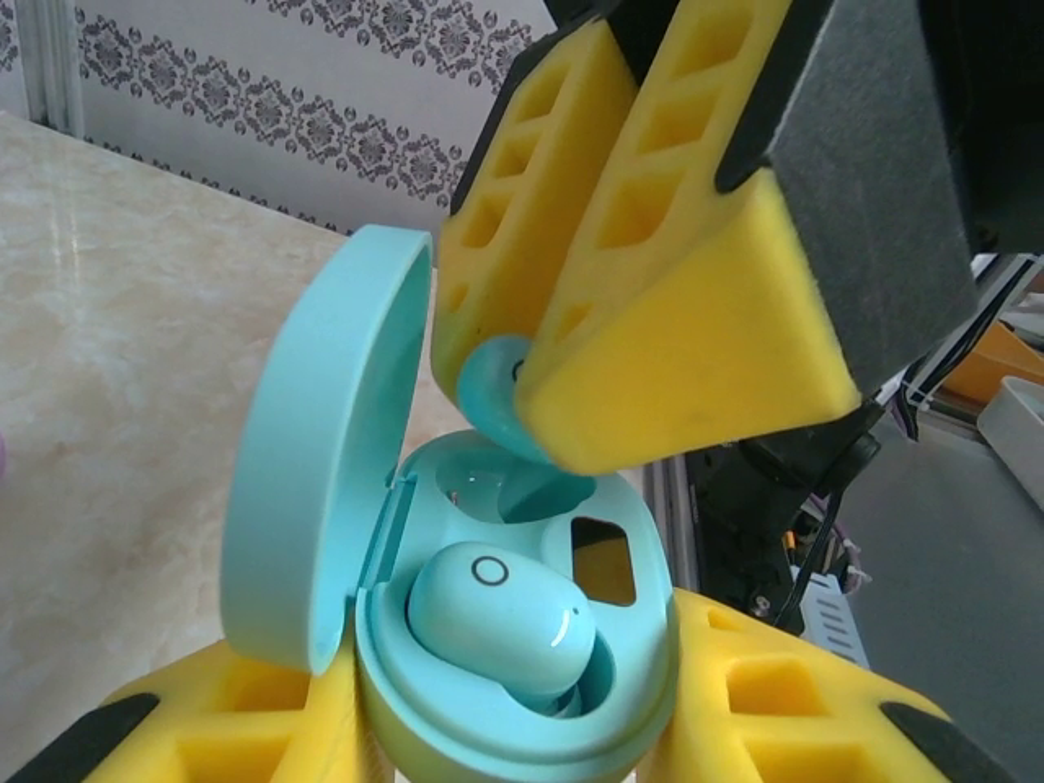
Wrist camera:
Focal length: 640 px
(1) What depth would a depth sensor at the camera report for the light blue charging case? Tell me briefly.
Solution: About 2.2 inches from the camera.
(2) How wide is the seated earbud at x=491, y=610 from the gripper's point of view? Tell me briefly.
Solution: Just about 0.5 inches.
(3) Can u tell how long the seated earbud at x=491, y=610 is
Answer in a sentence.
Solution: I make the seated earbud at x=491, y=610 about 0.8 inches.
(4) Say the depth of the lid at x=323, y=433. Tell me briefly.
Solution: 2.2 inches from the camera.
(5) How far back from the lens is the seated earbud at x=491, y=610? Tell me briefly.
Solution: About 2.6 inches from the camera.
